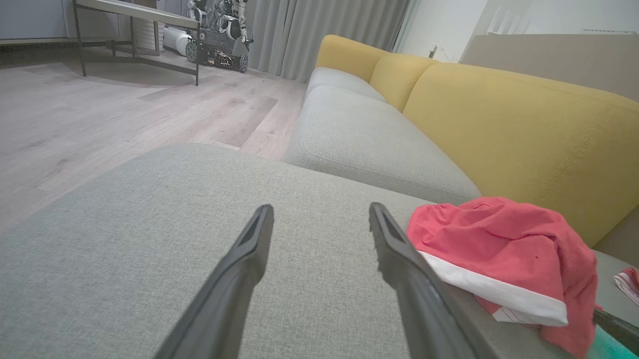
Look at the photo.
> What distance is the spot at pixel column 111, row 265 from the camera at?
About 0.193m from the camera.
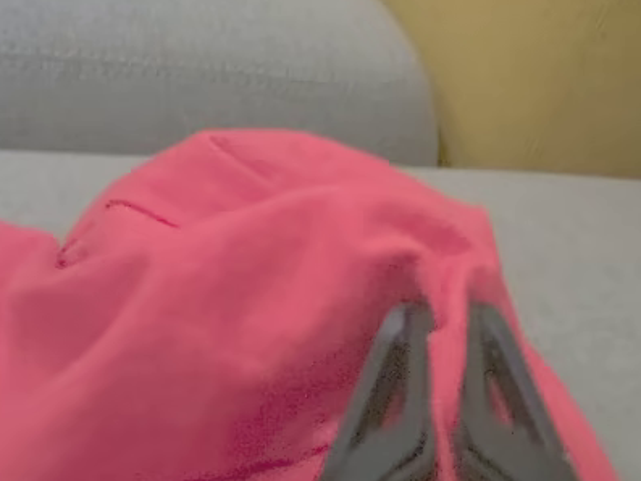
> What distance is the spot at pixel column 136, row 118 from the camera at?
About 0.461m from the camera.
